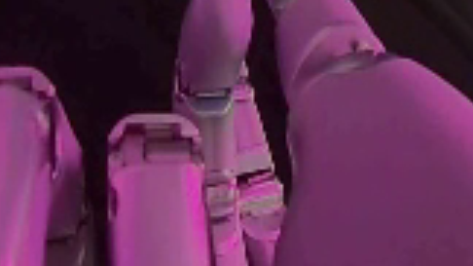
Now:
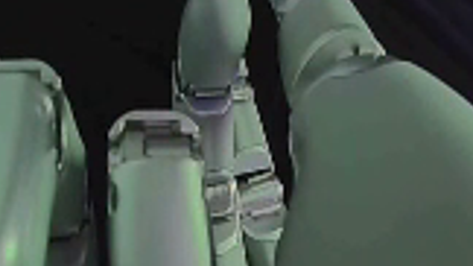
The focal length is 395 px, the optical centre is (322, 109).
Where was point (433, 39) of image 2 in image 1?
[417, 4]
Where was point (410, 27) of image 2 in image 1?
out of view
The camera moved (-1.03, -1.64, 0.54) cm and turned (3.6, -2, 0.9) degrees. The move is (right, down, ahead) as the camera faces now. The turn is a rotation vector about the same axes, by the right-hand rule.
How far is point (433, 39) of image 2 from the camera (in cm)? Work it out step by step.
Same point in image 1: (417, 4)
Lens distortion: too large to triangulate
Depth ≈ 111.9 cm
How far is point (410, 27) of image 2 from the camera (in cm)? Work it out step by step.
Same point in image 1: out of view, so can't triangulate
Depth ≈ 107.9 cm
